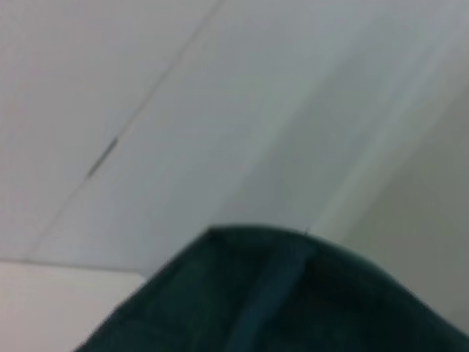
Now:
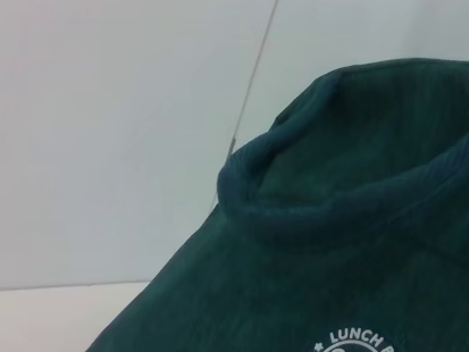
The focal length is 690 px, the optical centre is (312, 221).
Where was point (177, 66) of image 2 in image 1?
[73, 67]
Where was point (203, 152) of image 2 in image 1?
[72, 152]
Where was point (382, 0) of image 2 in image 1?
[296, 50]
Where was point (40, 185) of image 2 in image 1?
out of view
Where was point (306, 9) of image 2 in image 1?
[221, 42]
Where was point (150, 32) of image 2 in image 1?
[55, 29]
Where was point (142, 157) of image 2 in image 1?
[4, 145]
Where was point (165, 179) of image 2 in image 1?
[21, 171]
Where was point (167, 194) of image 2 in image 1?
[19, 185]
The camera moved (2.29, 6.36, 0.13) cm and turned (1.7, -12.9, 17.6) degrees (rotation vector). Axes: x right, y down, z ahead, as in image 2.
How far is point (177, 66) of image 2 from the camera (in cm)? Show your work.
Same point in image 1: (73, 67)
Lens distortion: small
Corrected for the turn = (73, 67) rotated by (-1.7, 12.9, -17.6) degrees = (206, 148)
Shift in y = 148 − 66 = 82 px
Pixels from centre = 148 − 221 = -73 px
Depth = (focal length × move down − pixels from centre × move ahead) / shift = (690 × 6.36 − (-73) × 0.13) / 82 = (4388.4 − (-9.49)) / 82 = 4397.89 / 82 = 53.6 cm
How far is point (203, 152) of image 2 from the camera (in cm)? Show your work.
Same point in image 1: (72, 152)
Lens distortion: small
Corrected for the turn = (72, 152) rotated by (-1.7, 12.9, -17.6) degrees = (228, 224)
Shift in y = 224 − 152 = 72 px
Pixels from centre = 224 − 221 = 3 px
Depth = (focal length × move down − pixels from centre × move ahead) / shift = (690 × 6.36 − 3 × 0.13) / 72 = (4388.4 − 0.39) / 72 = 4388.01 / 72 = 60.9 cm
